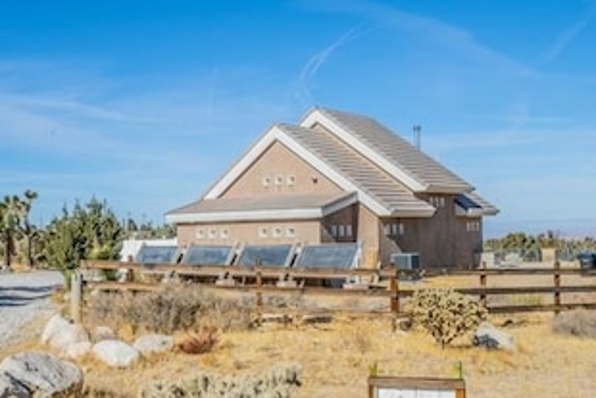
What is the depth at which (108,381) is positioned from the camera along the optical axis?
431 inches

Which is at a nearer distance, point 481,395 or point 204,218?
point 481,395

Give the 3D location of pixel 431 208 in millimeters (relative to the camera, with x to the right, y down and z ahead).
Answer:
(6322, 497, 35932)

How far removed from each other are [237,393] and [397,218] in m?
28.7

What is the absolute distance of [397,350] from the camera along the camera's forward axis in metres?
14.3

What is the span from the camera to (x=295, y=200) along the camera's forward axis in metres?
32.1

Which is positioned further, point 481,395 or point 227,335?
point 227,335

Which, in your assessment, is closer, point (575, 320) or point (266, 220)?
point (575, 320)

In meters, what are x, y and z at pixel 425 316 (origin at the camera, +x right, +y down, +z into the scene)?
(2.49, 2.34, 14.74)

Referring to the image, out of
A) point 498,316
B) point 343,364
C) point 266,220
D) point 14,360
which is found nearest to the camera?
point 14,360

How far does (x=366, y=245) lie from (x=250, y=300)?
609 inches

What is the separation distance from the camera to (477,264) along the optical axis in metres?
41.1

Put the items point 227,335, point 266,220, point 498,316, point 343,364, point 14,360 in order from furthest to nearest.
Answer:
point 266,220, point 498,316, point 227,335, point 343,364, point 14,360

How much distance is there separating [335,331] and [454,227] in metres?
24.5

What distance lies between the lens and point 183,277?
67.3 ft

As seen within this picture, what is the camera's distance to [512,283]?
31265 millimetres

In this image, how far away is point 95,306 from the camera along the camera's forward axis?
55.0ft

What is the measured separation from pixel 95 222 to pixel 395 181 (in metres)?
16.3

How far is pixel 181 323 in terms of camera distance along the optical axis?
53.2ft

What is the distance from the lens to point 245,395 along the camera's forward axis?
19.5 ft

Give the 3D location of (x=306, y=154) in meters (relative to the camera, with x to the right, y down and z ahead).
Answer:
(0.34, -2.02, 34.07)

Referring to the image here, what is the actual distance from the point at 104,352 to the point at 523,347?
822cm

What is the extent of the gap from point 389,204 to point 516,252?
18777 mm
